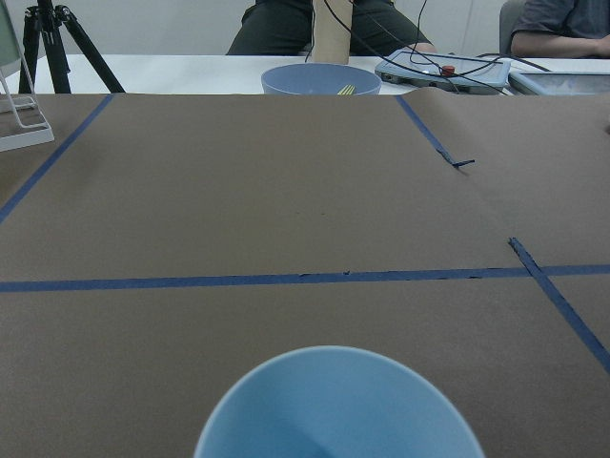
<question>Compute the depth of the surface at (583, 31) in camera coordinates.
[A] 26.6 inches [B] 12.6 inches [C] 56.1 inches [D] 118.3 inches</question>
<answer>C</answer>
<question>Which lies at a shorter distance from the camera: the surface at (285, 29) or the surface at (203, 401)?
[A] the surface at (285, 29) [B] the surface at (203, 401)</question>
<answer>B</answer>
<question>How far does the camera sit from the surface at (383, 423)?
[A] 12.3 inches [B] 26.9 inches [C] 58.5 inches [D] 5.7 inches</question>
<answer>D</answer>
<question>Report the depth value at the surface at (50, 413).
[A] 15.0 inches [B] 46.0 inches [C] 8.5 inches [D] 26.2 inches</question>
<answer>C</answer>
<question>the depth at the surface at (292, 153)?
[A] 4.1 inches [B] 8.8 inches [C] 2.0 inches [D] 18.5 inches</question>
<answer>D</answer>
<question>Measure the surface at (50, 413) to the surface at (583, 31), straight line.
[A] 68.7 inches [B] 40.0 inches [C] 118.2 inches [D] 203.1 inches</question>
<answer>A</answer>
